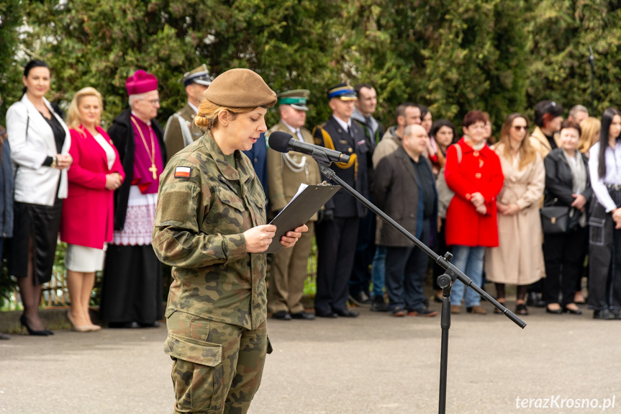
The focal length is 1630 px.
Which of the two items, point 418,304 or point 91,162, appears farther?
point 418,304

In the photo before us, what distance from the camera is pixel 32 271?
48.4ft

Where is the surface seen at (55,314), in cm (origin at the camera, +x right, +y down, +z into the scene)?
(-245, 103, 1573)

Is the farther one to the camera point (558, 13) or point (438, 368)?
point (558, 13)

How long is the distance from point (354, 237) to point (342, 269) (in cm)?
41

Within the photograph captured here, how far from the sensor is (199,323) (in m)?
6.60

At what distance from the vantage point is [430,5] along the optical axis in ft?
74.0

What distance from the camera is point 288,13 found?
1890 centimetres

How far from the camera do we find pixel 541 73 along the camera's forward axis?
2880cm

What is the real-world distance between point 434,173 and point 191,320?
45.6 feet

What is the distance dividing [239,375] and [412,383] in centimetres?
513

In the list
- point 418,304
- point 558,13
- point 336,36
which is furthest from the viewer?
point 558,13

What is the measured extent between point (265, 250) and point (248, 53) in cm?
1236

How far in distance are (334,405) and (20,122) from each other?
5.21m

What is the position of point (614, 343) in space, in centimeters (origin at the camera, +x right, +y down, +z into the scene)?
(288, 129, 1547)

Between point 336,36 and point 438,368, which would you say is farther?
point 336,36

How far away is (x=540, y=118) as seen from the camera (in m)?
21.5

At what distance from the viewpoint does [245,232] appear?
6.64 m

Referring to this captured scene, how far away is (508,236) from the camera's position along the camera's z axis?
1940 cm

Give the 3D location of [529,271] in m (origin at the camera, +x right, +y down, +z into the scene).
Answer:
(2.59, 0.76, 19.35)

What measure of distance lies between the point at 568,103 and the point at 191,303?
76.0 feet

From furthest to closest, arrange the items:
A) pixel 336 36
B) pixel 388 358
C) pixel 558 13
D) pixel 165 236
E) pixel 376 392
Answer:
pixel 558 13 > pixel 336 36 > pixel 388 358 > pixel 376 392 > pixel 165 236

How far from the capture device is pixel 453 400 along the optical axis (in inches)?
436
